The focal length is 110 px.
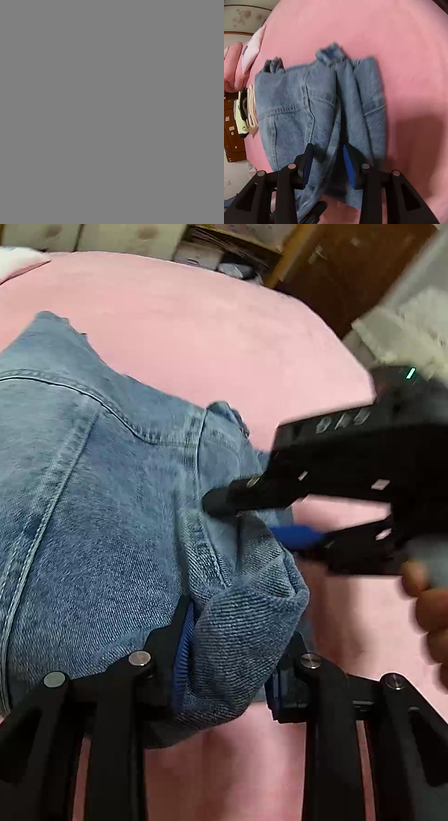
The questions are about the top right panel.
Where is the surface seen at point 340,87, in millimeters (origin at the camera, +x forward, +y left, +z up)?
(117, -6, 28)

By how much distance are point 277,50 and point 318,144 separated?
13.37 inches

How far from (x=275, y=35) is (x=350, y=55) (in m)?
0.431

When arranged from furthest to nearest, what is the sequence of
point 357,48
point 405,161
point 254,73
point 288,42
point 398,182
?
point 254,73, point 288,42, point 357,48, point 405,161, point 398,182

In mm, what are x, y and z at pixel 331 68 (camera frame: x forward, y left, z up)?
(120, 4, 53)

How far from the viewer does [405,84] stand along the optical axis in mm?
85

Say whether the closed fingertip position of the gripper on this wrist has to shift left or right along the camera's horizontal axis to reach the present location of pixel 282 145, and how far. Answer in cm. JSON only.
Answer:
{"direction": "left", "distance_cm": 6.7}

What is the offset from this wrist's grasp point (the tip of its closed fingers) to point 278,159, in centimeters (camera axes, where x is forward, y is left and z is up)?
(0.0, 7.5, -2.4)

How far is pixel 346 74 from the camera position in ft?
0.375

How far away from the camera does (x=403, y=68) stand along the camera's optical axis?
0.277 ft

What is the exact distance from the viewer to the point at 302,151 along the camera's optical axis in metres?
0.125

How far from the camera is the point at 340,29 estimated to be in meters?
0.124

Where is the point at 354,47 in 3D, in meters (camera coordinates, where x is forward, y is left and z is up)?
(0.115, -0.024, 0.081)

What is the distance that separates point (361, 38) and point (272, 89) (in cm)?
15.3

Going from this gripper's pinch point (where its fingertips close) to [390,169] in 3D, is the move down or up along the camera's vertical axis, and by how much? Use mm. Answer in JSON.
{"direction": "down", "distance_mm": 20}

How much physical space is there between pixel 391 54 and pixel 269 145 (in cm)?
20.1

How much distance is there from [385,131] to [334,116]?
2.21 inches

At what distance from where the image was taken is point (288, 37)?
22.5 centimetres

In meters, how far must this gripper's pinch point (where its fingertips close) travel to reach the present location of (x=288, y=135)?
0.057

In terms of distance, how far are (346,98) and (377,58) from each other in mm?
59

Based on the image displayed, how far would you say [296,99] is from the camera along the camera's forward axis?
0.430ft

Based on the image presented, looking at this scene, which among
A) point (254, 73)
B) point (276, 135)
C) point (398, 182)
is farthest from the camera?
point (254, 73)

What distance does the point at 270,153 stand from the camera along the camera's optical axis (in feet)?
0.429

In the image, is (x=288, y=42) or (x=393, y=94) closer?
(x=393, y=94)

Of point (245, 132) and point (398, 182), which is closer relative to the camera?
point (398, 182)

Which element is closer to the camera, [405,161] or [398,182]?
[398,182]

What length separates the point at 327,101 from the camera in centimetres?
11.0
